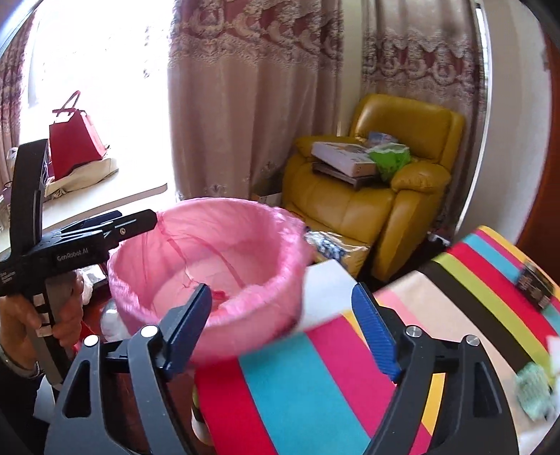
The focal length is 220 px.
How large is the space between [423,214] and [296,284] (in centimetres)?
97.1

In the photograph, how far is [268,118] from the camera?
1246 mm

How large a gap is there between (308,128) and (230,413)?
5.264 feet

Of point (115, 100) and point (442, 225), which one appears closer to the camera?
point (115, 100)

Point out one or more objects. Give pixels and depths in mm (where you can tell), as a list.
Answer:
- cardboard box (348, 252): 986 mm
- striped table (316, 396): 134 mm
- pale green foam scrap (535, 388)
- red bag (78, 141)

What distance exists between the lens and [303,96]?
129.9cm

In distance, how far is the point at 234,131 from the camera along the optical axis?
43.51 inches

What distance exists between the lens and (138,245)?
10.61 inches

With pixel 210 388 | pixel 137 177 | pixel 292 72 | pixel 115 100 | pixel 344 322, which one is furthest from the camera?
pixel 292 72

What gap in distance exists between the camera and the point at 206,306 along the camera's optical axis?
103 mm

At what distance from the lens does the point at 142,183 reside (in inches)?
19.50

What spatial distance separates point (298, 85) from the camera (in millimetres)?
1237

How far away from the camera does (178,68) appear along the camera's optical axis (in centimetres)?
71.8

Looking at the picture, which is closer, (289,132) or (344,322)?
(344,322)

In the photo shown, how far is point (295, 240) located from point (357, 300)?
0.478ft

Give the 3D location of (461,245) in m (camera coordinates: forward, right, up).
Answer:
(0.290, 0.317, -0.029)

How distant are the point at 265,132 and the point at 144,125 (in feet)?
2.382

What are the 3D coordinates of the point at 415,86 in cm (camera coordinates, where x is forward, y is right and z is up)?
(124.6, 106.8, 112.4)
